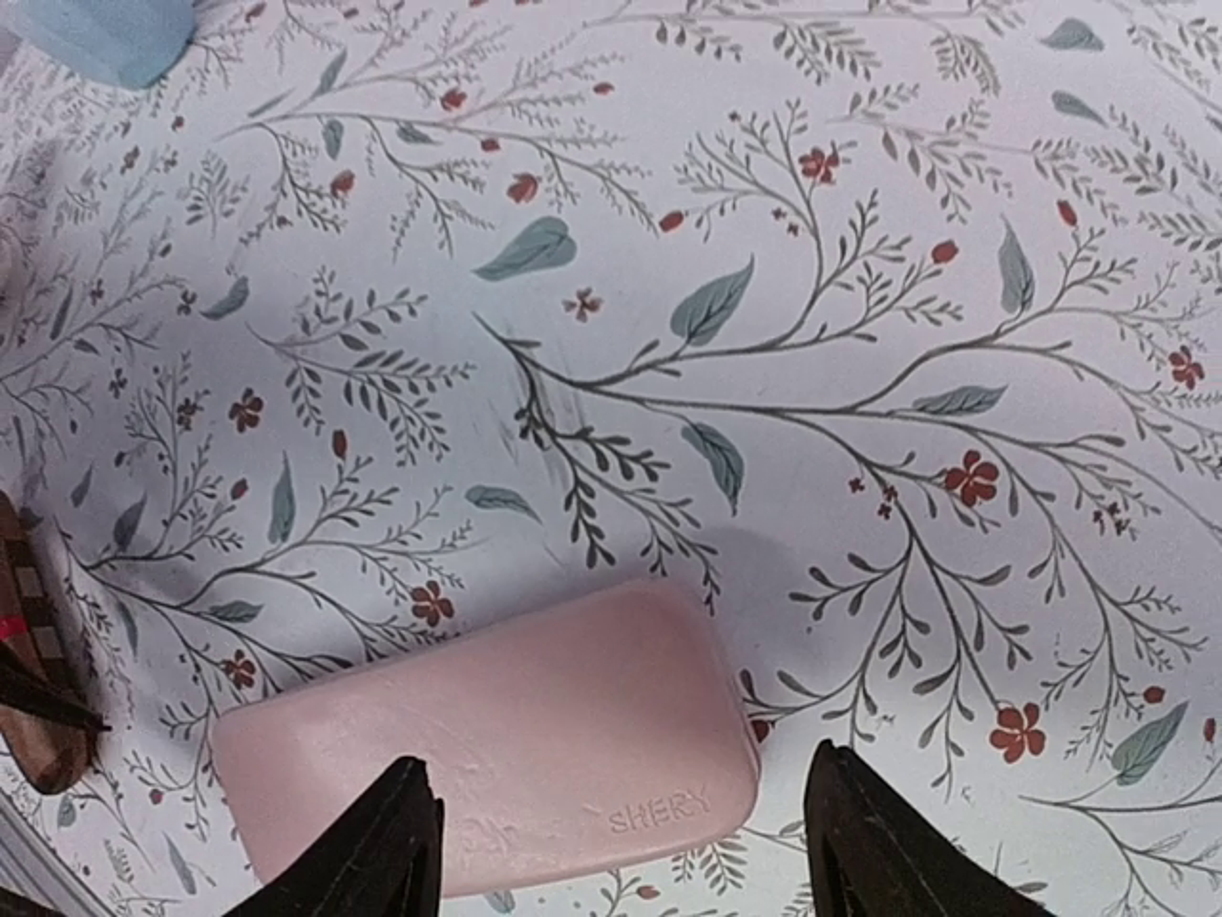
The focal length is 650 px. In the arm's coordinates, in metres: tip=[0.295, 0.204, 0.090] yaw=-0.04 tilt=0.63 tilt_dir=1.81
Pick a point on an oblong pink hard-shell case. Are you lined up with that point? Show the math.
Oblong pink hard-shell case: at (579, 730)
Spot straight below the gripper: (665, 715)
Error right in the image: about -0.021 m
Error up in the image: about -0.005 m
Image right, in the arm's axes = (cos(yaw), sin(yaw)) = (cos(-0.04), sin(-0.04)) = (0.999, -0.040)
Image up, in the arm's axes = (-sin(yaw), cos(yaw)) = (0.040, 0.999)
Move = error right * image right + error up * image up = -0.021 * (0.999, -0.040) + (-0.005) * (0.040, 0.999) = (-0.021, -0.004) m
Goal = tip + move = (0.295, 0.204) + (-0.021, -0.004) = (0.274, 0.200) m
Distance to move = sqrt((-0.021)^2 + (-0.004)^2) = 0.021 m
Lined up (within 0.02 m)? 0.021 >= 0.02, so no
